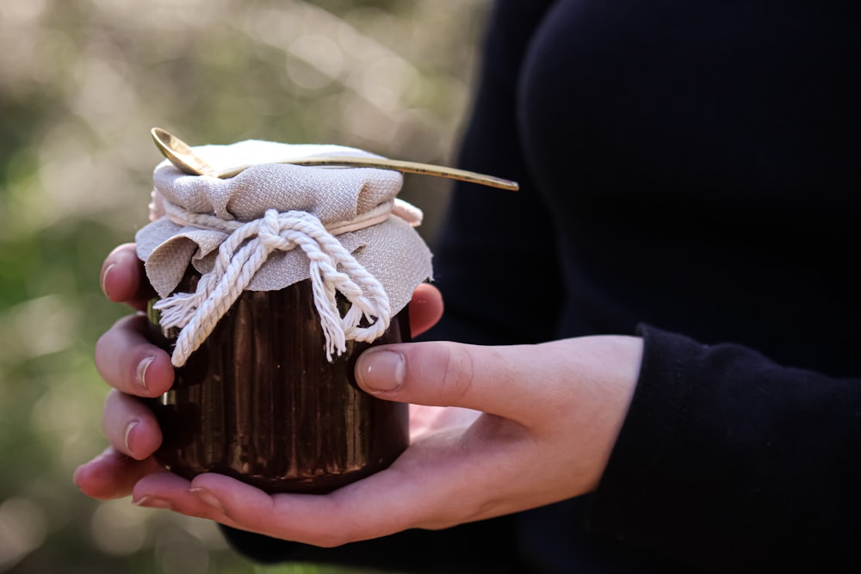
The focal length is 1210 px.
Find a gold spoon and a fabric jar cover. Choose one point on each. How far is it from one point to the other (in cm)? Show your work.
Gold spoon: pixel (204, 169), depth: about 41.2 cm
Fabric jar cover: pixel (282, 238), depth: about 37.6 cm
Difference in the image plane: about 4.0 cm
Depth difference = 41.2 - 37.6 = 3.6 cm
Distance = sqrt(difference in the image plane^2 + depth difference^2) = sqrt(4.0^2 + 3.6^2) = 5.4 cm
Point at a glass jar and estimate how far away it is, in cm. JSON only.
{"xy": [276, 400], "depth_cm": 39.5}
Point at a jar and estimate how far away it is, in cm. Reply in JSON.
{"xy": [278, 316], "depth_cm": 38.9}
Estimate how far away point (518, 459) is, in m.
0.422
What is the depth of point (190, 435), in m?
0.407
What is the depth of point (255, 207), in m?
0.386
